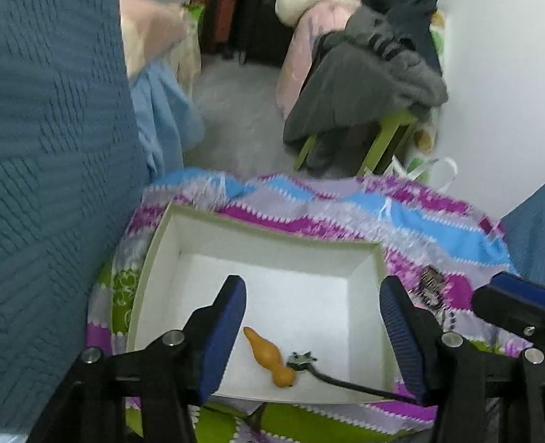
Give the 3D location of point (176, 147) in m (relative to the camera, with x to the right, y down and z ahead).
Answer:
(-0.185, -0.137, 0.531)

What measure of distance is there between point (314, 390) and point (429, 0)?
1.183 meters

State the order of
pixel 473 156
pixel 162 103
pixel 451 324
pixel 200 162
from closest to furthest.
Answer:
pixel 451 324 → pixel 162 103 → pixel 473 156 → pixel 200 162

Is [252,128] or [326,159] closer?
[326,159]

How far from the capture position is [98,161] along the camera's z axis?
0.240m

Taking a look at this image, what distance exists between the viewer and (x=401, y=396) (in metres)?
0.213

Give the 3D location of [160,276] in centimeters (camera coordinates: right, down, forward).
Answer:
(-12.2, 6.0, 30.2)

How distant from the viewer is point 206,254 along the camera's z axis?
1.229 ft

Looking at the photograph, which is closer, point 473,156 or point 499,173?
point 499,173

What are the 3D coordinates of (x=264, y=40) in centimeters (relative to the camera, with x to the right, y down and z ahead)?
(-6.7, -90.7, 129.1)

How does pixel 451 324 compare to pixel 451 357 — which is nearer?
pixel 451 357

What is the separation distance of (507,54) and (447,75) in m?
0.281

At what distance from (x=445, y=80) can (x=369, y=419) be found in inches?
39.93

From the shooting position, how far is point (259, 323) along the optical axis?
344mm

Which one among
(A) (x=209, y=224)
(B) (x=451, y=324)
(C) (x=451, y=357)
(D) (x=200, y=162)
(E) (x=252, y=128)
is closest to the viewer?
(C) (x=451, y=357)

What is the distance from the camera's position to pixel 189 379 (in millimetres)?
70

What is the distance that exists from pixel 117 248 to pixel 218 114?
1.009m

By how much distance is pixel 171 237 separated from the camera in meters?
0.323

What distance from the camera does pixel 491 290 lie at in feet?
0.377

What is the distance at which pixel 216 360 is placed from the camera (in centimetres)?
8.4

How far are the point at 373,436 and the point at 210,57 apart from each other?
167.7 cm

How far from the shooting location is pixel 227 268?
1.236 ft

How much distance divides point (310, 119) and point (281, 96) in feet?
1.311
